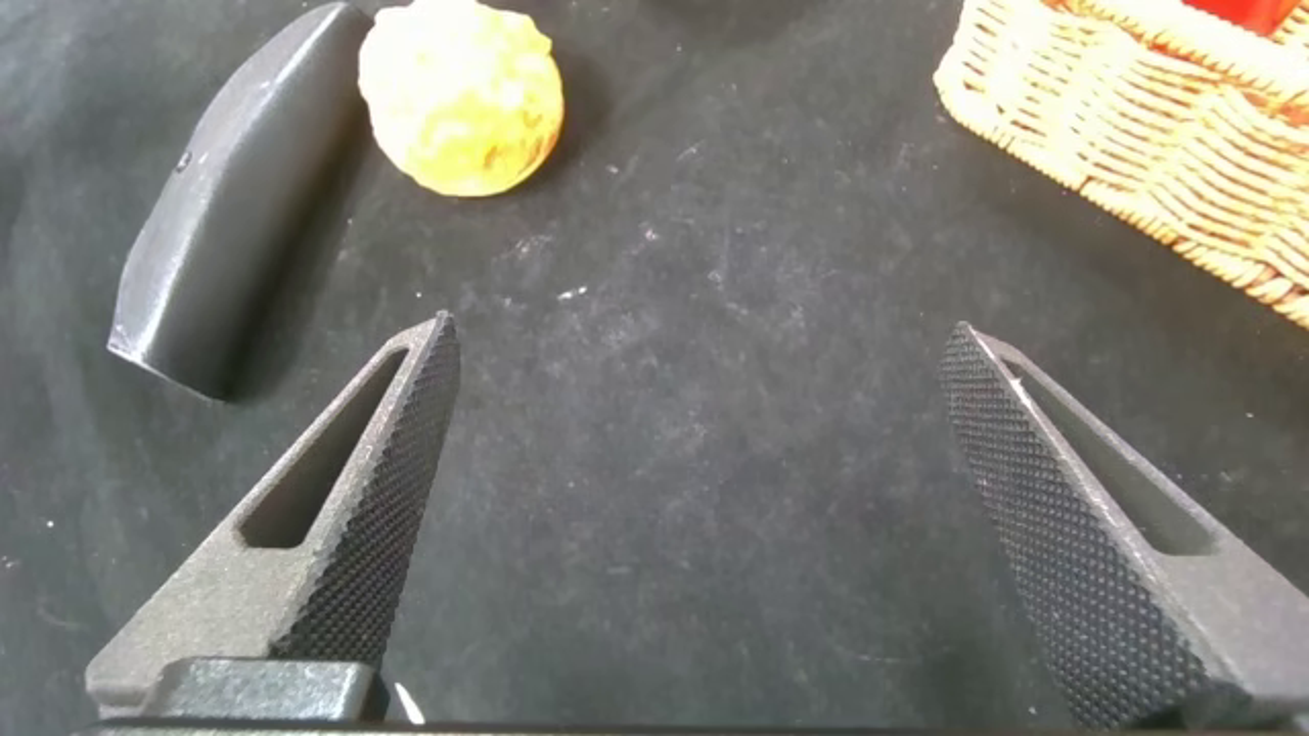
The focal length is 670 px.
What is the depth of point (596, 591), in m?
0.21
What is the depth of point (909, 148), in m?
0.24
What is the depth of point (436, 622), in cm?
21.3
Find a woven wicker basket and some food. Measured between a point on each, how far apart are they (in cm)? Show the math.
Woven wicker basket: at (1148, 101), depth ≈ 17.8 cm
Food: at (461, 88), depth ≈ 23.7 cm
Offset across the image ≈ 20.4 cm
Depth offset = 23.7 - 17.8 = 5.9 cm
Distance = √(offset across the image² + depth offset²) = √(20.4² + 5.9²) = 21.2 cm
